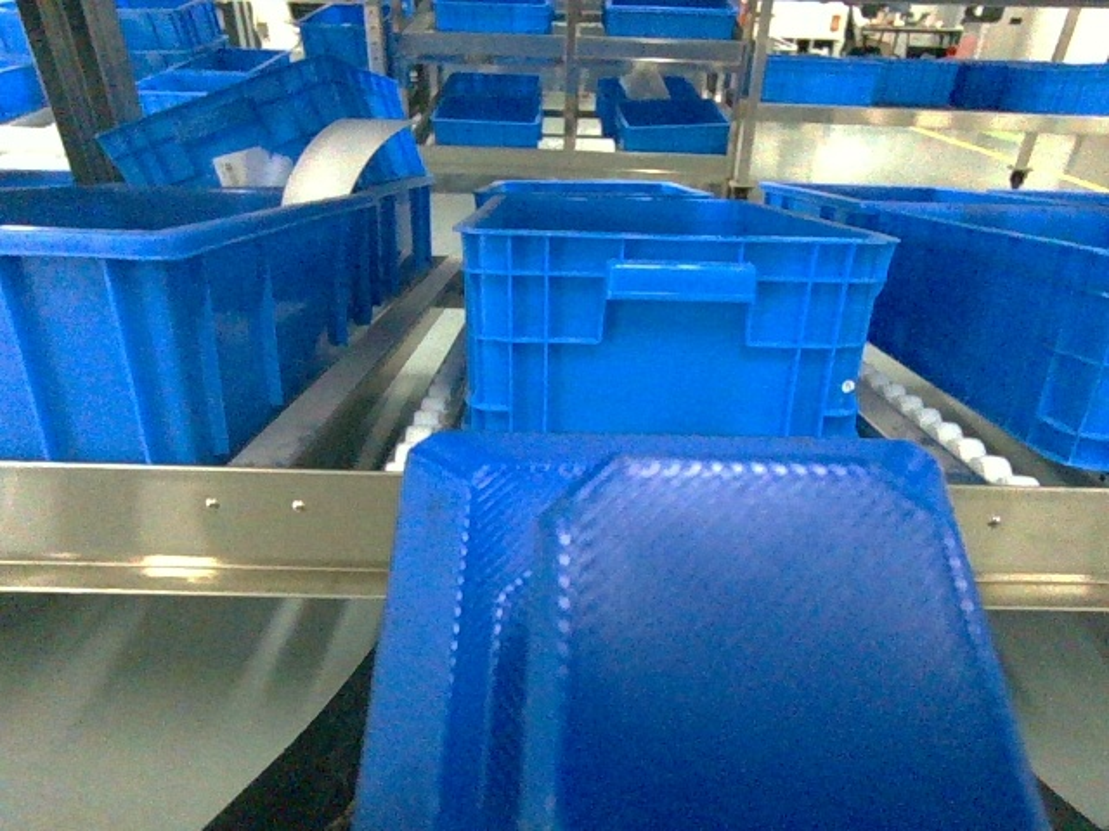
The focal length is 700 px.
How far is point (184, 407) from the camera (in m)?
0.453
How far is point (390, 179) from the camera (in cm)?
97.5
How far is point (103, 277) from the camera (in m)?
0.407
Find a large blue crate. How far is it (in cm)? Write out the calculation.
Pixel: (626, 312)
Edges: (469, 312), (869, 318)
Span in the image = sqrt((869 - 469)**2 + (318 - 312)**2) = 400 px
Physical span ~ 28.9 cm
Depth = focal length * physical span / span in the image = 700 * 28.9 / 400 = 50.6 cm
